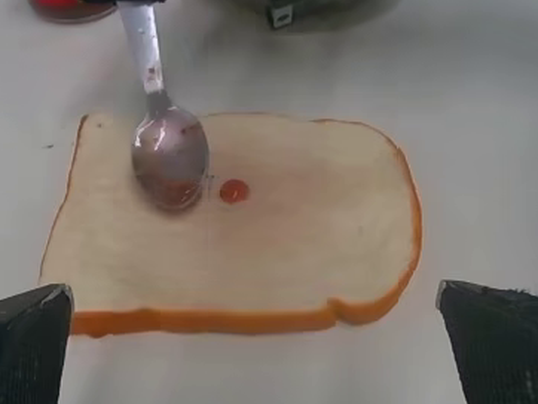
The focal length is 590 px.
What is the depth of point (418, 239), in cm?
22.8
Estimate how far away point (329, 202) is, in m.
0.238
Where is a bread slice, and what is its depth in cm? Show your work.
Pixel: (315, 250)
Opposite edges: (54, 225), (419, 225)
Span in pixels = 419 - 54 = 365 px
Real span ~ 14.4 cm
Depth = focal length * real span / span in pixels = 590 * 14.4 / 365 = 23.3 cm
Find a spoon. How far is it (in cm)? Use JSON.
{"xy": [170, 143], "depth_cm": 22.6}
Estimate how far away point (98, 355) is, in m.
0.205
